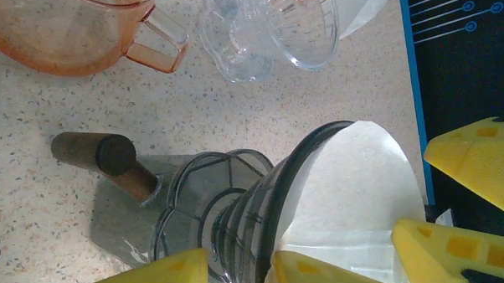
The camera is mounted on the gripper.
To tow the filter near <357, 186> over to the dripper near <249, 223>, which way should the robot drag it, left or right?
Answer: Left.
To slide the filter near <357, 186> away from the dripper near <249, 223>, which way do I push it, right or left, from the camera's view?
Answer: Right.
